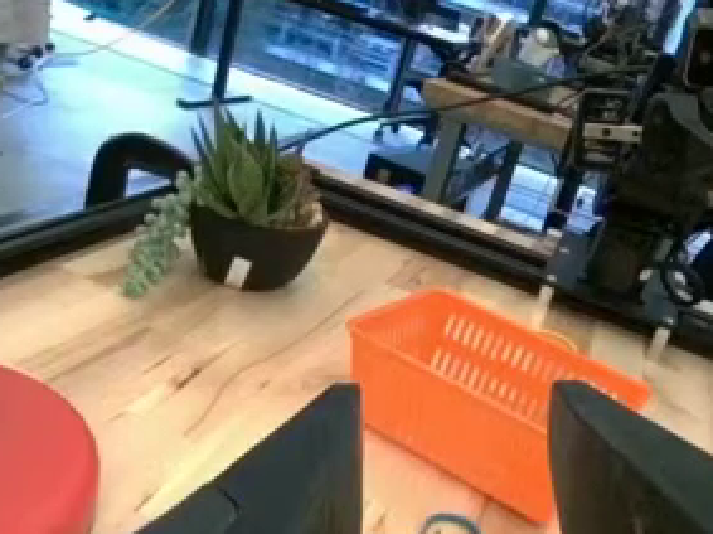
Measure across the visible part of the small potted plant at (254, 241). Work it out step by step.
Actual size ≈ 10.3 cm
Opposite edges: (175, 194), (300, 269)
Size in the image = √((300 − 175)² + (269 − 194)²) = 146 px
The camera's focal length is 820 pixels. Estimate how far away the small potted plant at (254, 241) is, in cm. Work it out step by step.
Distance = focal length × actual size / size in the image = 820 × 10.3 / 146 = 57.8 cm
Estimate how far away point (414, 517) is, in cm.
40.1
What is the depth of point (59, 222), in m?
0.570
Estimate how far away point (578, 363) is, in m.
0.498
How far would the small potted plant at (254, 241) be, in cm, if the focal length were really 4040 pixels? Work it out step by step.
Distance = focal length × actual size / size in the image = 4040 × 10.3 / 146 = 285.0 cm
